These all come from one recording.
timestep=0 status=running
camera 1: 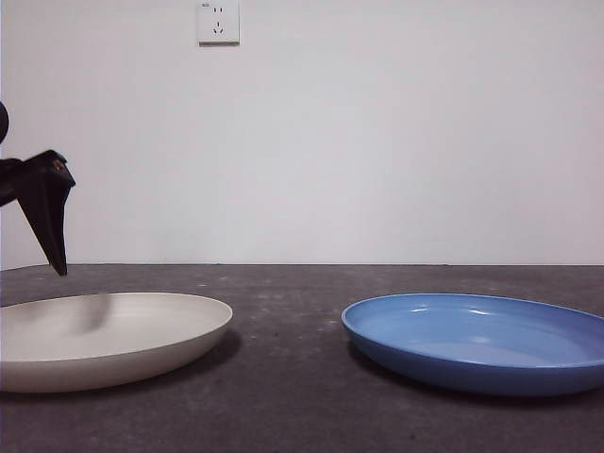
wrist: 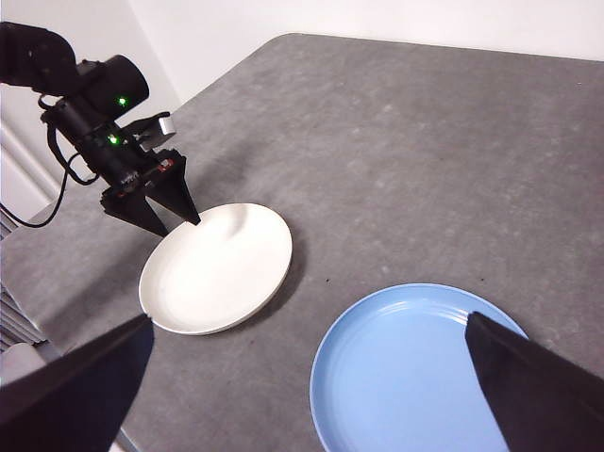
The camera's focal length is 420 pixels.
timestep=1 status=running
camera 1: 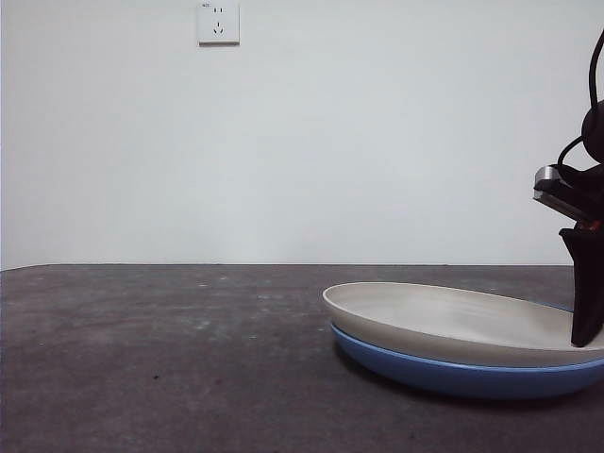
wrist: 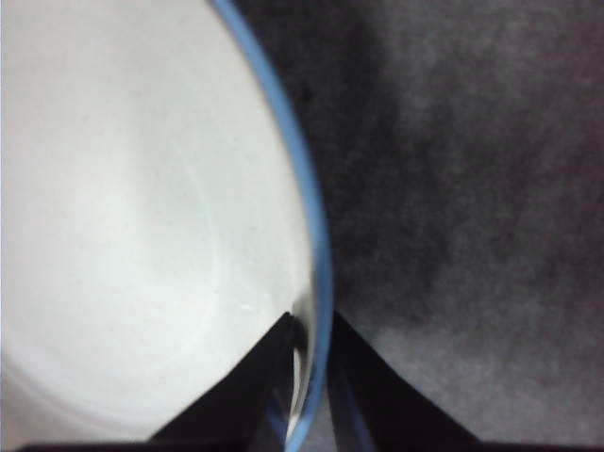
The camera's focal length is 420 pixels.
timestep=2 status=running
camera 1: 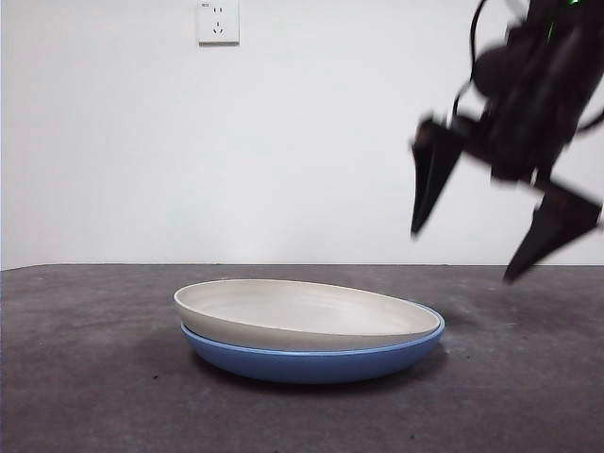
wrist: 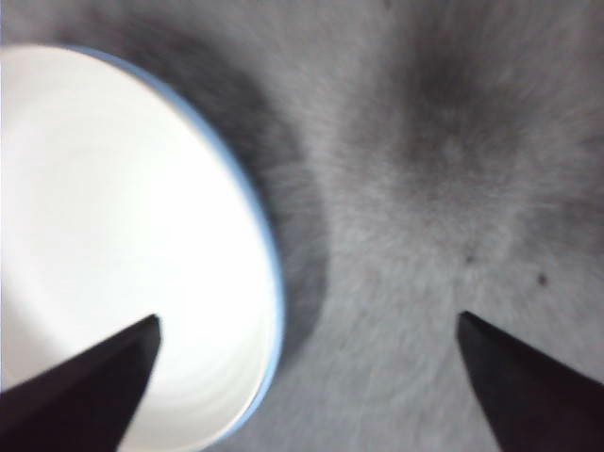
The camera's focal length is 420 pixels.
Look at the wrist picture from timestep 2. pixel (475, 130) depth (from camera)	146 mm
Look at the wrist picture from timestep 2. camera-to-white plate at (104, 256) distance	233 mm
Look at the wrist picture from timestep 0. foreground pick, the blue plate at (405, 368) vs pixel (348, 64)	the blue plate at (405, 368)
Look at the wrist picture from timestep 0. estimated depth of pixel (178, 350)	484 mm
